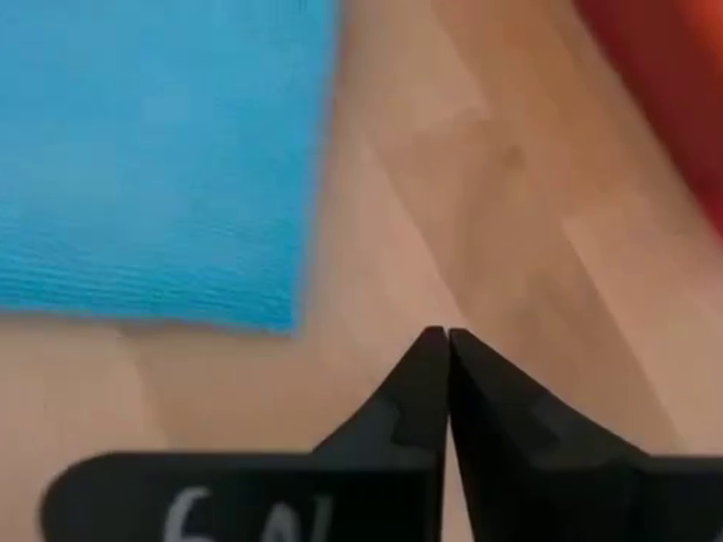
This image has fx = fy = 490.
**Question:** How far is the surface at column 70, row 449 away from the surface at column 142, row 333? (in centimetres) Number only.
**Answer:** 3.4

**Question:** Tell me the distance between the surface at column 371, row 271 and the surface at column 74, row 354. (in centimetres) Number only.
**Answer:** 8.7

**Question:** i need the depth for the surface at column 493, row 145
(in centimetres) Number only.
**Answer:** 17.4

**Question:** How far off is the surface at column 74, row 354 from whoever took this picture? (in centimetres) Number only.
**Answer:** 14.2

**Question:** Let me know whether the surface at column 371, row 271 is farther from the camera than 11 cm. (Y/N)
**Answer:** Y

